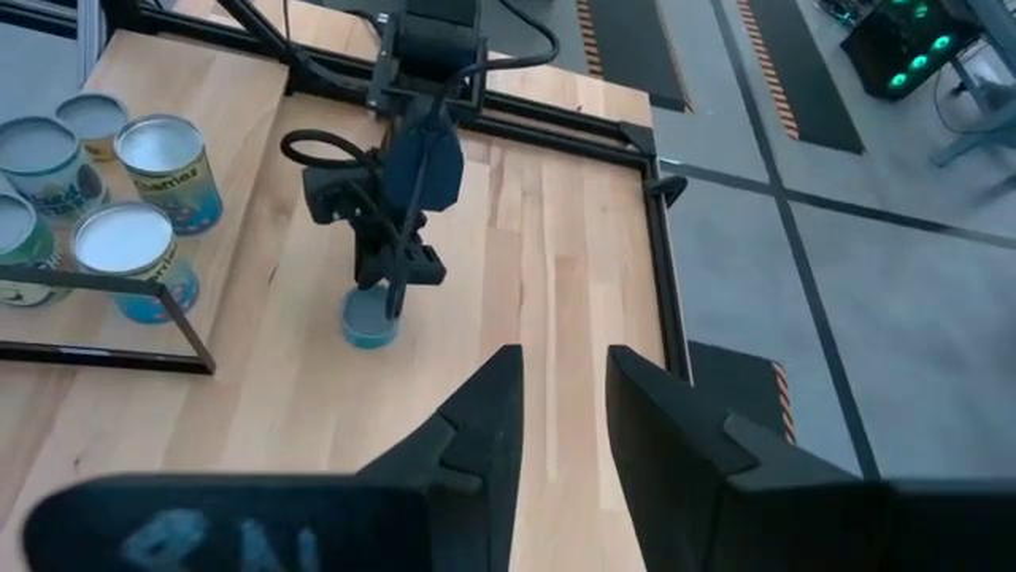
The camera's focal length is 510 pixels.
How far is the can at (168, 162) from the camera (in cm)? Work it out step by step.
Real span: about 11.5 cm
Edge pixels: (143, 118), (207, 229)
Span in the image = sqrt((207 - 143)^2 + (229 - 118)^2) = 128 px
Distance from the camera = focal length * real span / span in the image = 510 * 11.5 / 128 = 45.8 cm
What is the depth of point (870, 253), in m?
2.27
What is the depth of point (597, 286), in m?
0.69
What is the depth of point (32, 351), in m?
0.45
